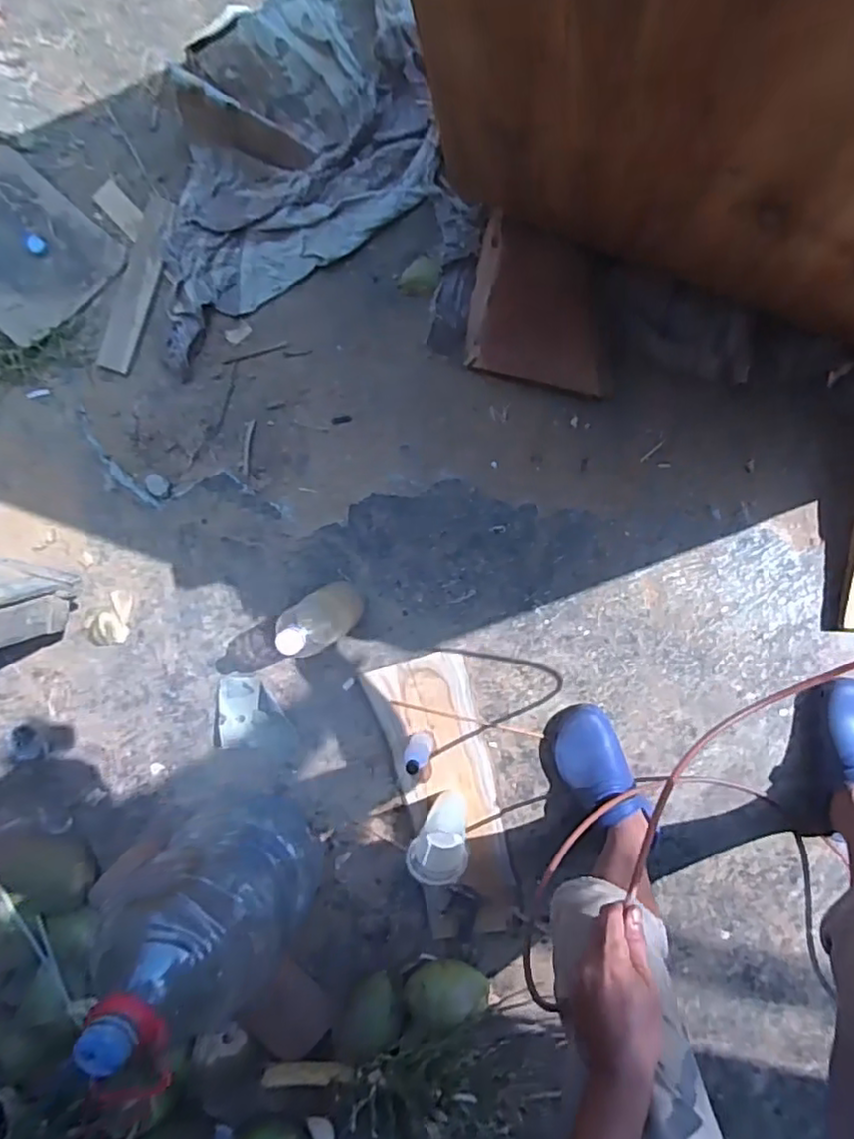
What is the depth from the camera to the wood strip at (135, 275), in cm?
107.8
